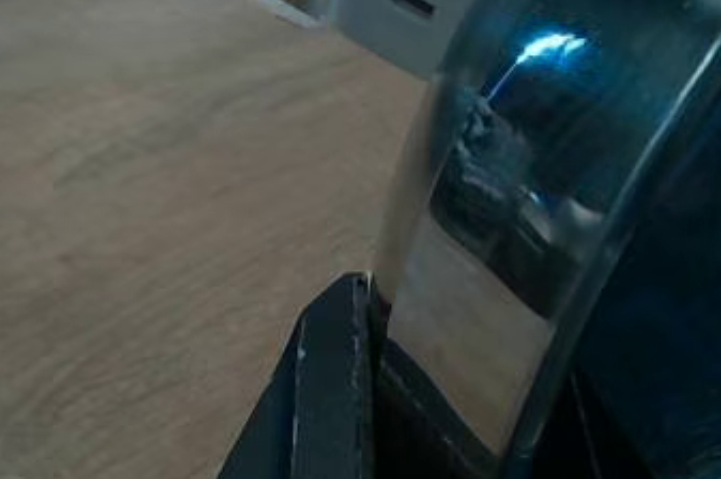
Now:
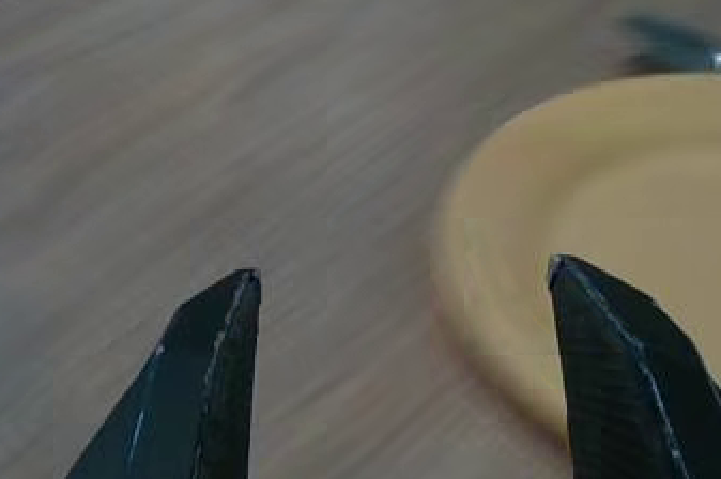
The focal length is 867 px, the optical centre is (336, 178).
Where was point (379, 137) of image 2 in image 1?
[222, 260]
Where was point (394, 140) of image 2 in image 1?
[237, 266]
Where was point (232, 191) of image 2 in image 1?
[63, 286]
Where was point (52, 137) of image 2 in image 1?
out of view
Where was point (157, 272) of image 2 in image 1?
out of view
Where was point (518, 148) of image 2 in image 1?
hidden
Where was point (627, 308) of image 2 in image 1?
on the gripper
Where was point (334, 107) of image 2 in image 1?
[178, 214]
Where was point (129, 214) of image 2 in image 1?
out of view
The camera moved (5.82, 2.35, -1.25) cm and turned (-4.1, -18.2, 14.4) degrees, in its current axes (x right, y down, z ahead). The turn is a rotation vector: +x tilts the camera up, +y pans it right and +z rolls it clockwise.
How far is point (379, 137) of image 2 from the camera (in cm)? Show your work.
In image 1: (222, 260)
Lens distortion: small
Corrected for the turn = (222, 260) rotated by (4.1, 18.2, -14.4) degrees = (514, 189)
Parallax in x = 514 − 379 = 135 px
Pixels from centre = 514 − 336 = 178 px
Depth = (focal length × move right − pixels from centre × move ahead) ÷ parallax = (867 × 5.82 − 178 × (-1.25)) ÷ 135 = (5045.94 − (-222.5)) ÷ 135 = 5268.44 ÷ 135 = 39.0 cm
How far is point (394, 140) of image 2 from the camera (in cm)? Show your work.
In image 1: (237, 266)
Lens distortion: small
Corrected for the turn = (237, 266) rotated by (4.1, 18.2, -14.4) degrees = (530, 192)
Parallax in x = 530 − 394 = 136 px
Pixels from centre = 530 − 336 = 194 px
Depth = (focal length × move right − pixels from centre × move ahead) ÷ parallax = (867 × 5.82 − 194 × (-1.25)) ÷ 136 = (5045.94 − (-242.5)) ÷ 136 = 5288.44 ÷ 136 = 38.9 cm
